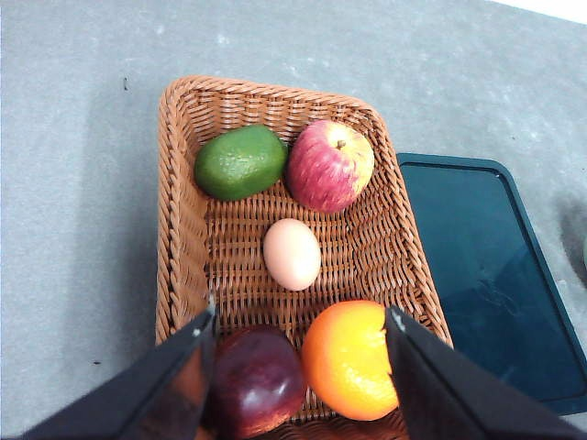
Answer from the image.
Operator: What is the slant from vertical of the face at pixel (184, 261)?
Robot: 23 degrees.
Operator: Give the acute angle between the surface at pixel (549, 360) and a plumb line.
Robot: 89 degrees.
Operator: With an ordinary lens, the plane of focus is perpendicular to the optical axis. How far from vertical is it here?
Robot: 57 degrees.
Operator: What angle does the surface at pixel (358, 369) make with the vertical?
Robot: 74 degrees.
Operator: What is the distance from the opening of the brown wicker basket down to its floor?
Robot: 5.4 cm.
